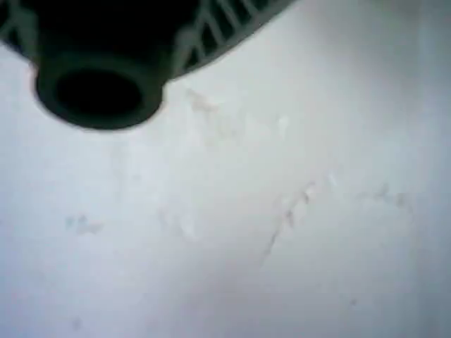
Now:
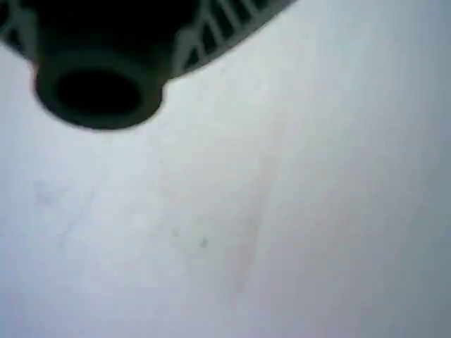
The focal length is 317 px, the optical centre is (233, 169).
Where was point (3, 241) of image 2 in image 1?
out of view
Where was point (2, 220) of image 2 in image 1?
out of view
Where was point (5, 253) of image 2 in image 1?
out of view
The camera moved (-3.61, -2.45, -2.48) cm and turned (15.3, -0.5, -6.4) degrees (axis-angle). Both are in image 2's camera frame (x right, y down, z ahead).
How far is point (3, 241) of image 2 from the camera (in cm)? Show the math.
Match in image 1: out of view, so can't triangulate
Depth by eye ≈ 21.7 cm
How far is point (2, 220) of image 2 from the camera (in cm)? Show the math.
Match in image 1: out of view, so can't triangulate
Depth by eye ≈ 21.8 cm
